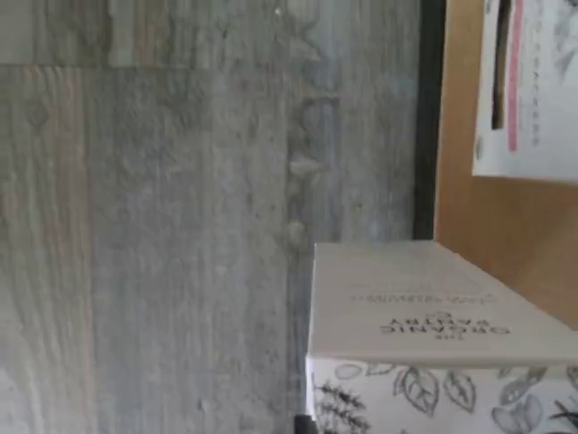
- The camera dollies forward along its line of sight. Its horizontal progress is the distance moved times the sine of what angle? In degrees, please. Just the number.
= 6
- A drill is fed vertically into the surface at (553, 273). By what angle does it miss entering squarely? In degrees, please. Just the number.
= 10
